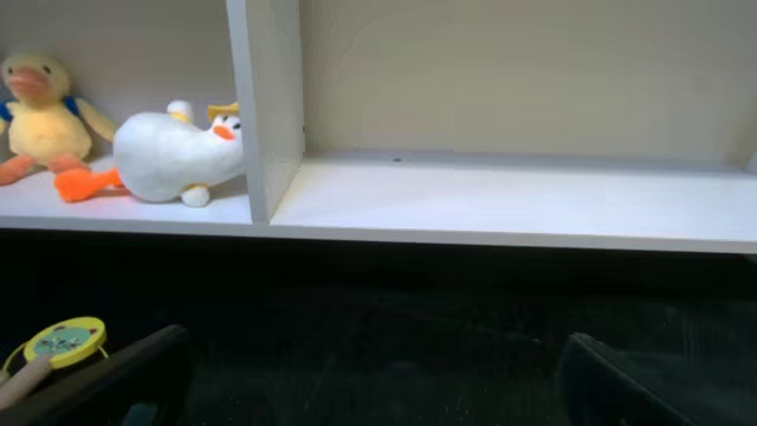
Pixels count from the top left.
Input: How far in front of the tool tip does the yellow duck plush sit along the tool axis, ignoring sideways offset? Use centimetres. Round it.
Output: 30 centimetres
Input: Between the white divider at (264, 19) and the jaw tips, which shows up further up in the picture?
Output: the white divider at (264, 19)
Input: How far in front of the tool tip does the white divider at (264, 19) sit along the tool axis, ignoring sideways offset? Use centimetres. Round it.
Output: 25 centimetres
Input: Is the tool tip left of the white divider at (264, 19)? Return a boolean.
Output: false
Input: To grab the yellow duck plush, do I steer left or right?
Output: left
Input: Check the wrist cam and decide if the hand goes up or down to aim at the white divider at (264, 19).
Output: up
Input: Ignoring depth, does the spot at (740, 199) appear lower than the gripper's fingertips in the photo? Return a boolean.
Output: false
